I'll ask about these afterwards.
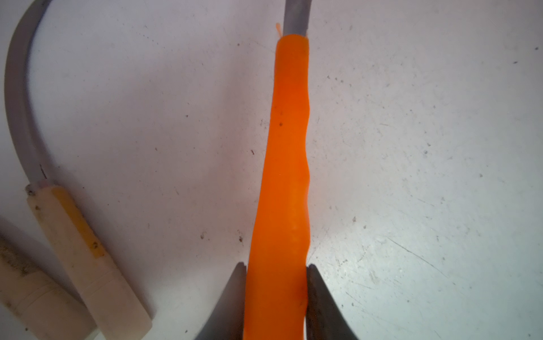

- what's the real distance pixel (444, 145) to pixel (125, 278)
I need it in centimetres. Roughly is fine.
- 27 centimetres
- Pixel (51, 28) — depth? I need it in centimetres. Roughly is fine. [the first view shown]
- 16 centimetres
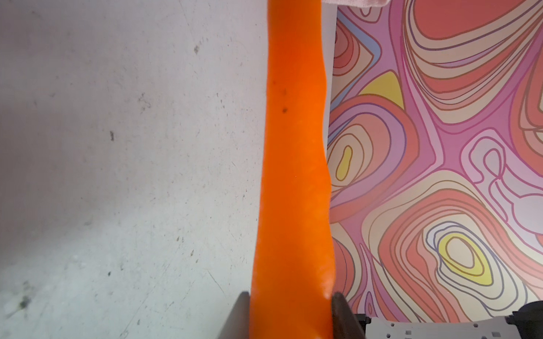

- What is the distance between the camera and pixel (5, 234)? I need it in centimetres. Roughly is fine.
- 9 centimetres
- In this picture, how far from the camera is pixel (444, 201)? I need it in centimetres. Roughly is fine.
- 59 centimetres
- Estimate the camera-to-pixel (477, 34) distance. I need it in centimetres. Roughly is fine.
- 52 centimetres
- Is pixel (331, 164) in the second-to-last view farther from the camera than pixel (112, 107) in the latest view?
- yes
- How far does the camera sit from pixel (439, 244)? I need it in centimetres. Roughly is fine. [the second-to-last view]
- 14 centimetres
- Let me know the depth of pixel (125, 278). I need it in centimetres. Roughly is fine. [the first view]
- 15 centimetres
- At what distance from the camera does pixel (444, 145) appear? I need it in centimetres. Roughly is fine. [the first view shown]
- 15 centimetres
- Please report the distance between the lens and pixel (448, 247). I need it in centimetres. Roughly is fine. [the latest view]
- 60 centimetres
